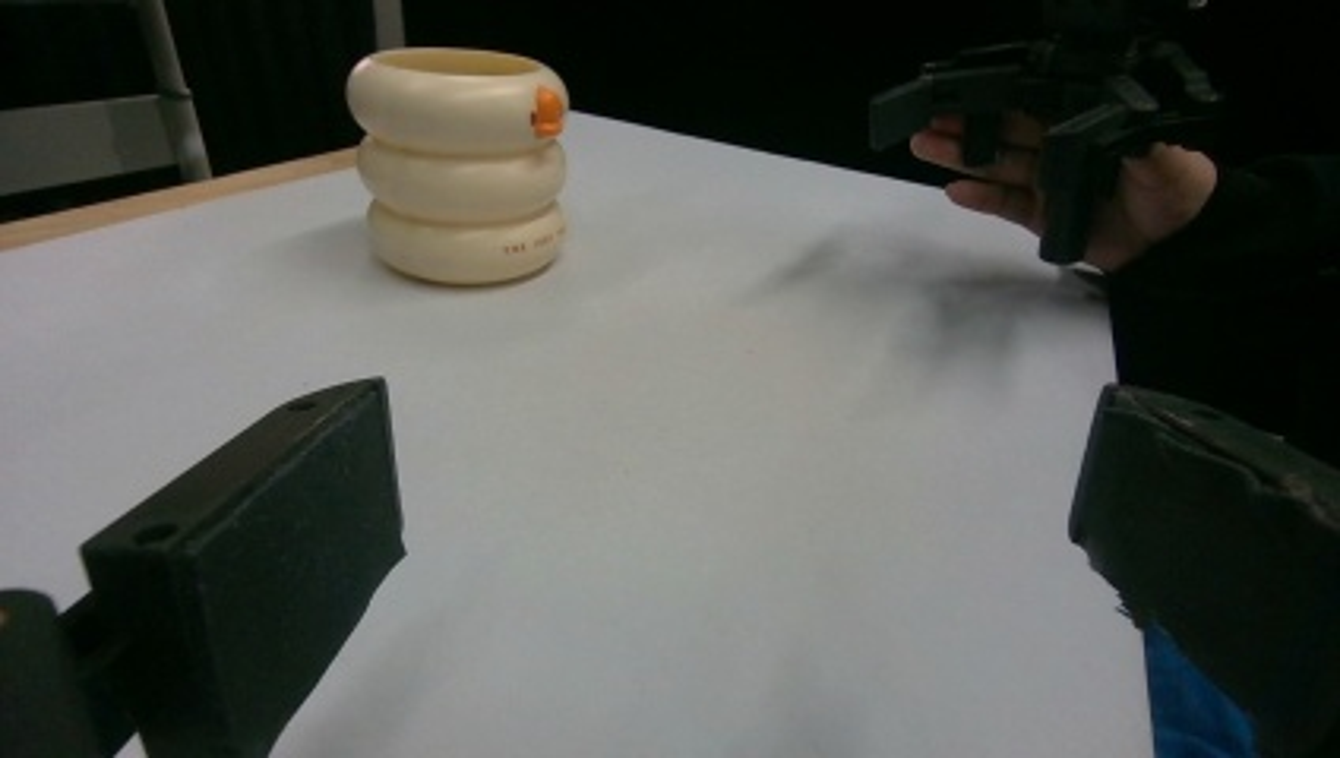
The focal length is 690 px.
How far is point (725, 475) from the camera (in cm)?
24.4
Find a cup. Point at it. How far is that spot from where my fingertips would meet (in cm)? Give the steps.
Where the fingertips would meet: at (728, 424), depth ≈ 11.4 cm
Cup: at (459, 108), depth ≈ 30.0 cm
Ahead = object depth − fingertip depth = 30.0 − 11.4 = 18.6 cm
Right of the fingertips ≈ -10.2 cm
Down from the fingertips ≈ -12.6 cm
Straight-line distance = √(ahead² + right² + down²) = √(18.6² + (-10.2)² + (-12.6)²) = 24.7 cm
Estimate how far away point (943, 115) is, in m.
0.358
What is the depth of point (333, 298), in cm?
32.7
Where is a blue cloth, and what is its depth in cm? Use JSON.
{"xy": [1202, 727], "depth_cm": 17.9}
